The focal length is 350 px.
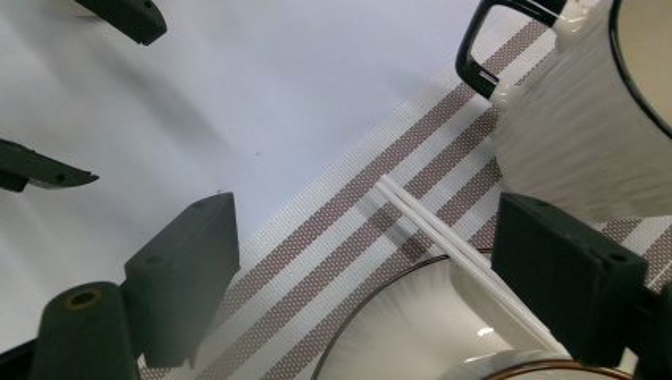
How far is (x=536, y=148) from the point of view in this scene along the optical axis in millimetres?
155

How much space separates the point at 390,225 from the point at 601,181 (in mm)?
96

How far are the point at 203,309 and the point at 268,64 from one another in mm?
177

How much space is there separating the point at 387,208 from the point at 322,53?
107 mm

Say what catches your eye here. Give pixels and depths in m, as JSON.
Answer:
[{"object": "black handle", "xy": [481, 78], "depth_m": 0.179}, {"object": "white plate", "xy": [397, 325], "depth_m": 0.170}]

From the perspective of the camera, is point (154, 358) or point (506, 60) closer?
point (154, 358)

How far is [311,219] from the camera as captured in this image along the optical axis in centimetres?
19.4

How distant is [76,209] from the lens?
0.200m

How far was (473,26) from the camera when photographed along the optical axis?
0.490 ft

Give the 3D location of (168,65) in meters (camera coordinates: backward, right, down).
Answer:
(-0.220, -0.107, -0.079)

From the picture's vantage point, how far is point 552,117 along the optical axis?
0.456ft

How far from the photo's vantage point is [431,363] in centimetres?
16.9

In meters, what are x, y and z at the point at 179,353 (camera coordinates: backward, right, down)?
(-0.068, -0.031, 0.033)

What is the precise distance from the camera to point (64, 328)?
2.13 inches

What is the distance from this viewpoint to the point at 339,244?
19.0cm

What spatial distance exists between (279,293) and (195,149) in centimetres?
9.9

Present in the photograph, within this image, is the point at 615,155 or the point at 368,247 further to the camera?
the point at 368,247

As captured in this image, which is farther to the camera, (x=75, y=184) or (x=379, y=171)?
(x=379, y=171)
